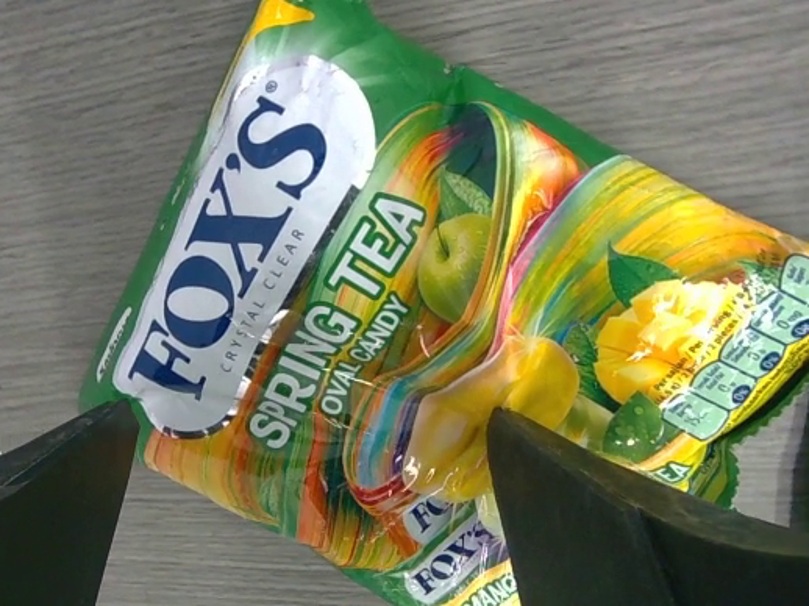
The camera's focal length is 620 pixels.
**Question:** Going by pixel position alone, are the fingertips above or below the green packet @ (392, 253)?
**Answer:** Below

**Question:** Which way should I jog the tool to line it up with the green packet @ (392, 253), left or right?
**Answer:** Right

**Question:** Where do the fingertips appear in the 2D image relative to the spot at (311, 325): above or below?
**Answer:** Below

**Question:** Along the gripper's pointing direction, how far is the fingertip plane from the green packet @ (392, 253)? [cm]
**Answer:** 1.3cm

